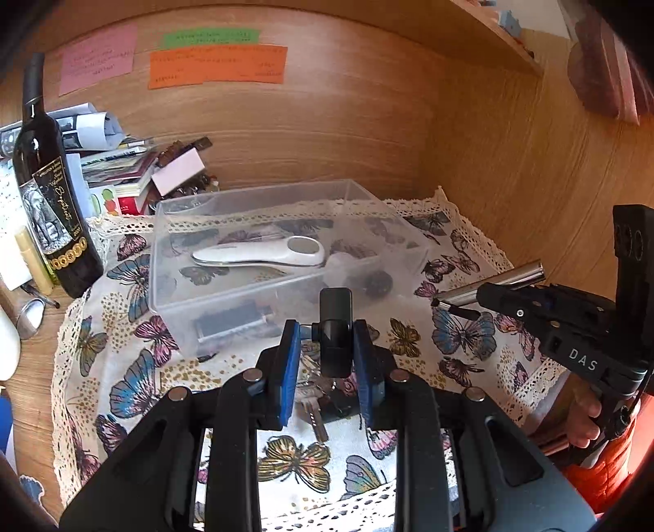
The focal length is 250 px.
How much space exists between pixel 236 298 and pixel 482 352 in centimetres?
24.7

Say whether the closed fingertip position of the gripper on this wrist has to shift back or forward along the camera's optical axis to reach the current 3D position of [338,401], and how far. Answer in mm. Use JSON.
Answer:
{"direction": "forward", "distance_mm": 42}

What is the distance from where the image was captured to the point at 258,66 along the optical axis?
0.274 meters

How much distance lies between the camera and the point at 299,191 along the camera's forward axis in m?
0.320

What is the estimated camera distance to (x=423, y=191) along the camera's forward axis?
0.500 metres

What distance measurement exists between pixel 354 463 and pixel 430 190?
0.493m

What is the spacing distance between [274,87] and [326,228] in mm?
237

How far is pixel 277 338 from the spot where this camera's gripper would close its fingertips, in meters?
0.101

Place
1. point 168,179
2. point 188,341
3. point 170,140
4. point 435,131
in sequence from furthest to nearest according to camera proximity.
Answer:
point 435,131, point 170,140, point 168,179, point 188,341

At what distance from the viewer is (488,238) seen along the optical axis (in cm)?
36.3

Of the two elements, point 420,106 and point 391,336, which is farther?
point 420,106

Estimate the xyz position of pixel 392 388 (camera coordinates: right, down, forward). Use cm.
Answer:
(2.1, 4.0, 7.3)

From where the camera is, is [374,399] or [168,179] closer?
[374,399]

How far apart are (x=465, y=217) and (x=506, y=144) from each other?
159 millimetres

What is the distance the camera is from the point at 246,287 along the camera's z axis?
16.0 centimetres

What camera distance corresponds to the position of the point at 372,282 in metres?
0.232

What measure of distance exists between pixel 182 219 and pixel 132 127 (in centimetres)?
18.9

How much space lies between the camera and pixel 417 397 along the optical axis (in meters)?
0.064

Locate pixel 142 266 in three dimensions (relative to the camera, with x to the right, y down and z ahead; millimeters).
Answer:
(-215, 3, 234)

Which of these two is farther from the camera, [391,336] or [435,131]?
[435,131]

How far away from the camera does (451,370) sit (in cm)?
21.4

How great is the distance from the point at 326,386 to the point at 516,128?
43.9cm

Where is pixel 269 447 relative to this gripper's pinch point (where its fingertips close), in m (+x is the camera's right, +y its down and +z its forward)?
(-0.041, 0.095, 0.010)

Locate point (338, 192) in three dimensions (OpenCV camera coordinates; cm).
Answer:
(1.6, -10.3, 34.8)

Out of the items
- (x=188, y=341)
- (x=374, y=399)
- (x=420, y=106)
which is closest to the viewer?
(x=374, y=399)

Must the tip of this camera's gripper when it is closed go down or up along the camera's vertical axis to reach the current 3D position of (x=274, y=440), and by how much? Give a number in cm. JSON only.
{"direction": "down", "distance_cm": 9.2}

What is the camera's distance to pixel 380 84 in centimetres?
35.2
